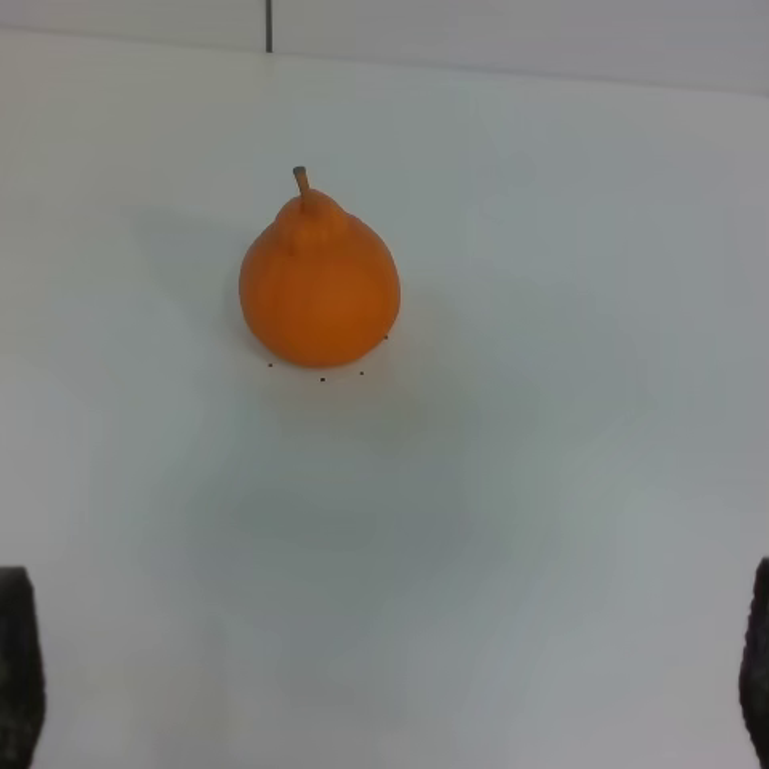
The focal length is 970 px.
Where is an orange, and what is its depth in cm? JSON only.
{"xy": [318, 287], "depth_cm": 42.0}
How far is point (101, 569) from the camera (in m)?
0.376
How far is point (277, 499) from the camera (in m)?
0.401
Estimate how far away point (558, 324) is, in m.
0.481
